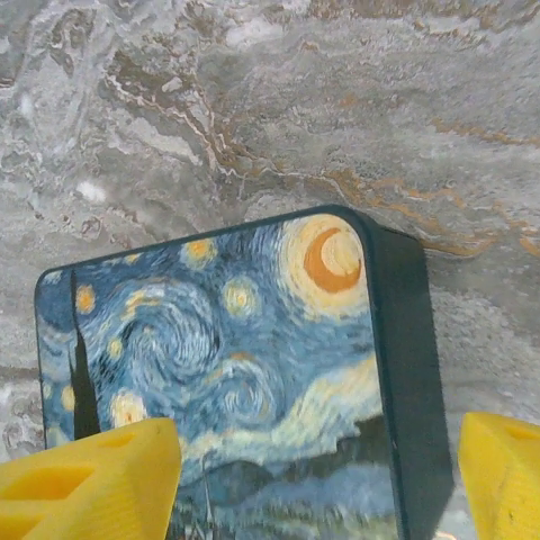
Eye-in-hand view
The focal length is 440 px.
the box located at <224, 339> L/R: Left.
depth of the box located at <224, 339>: 15.5 cm.
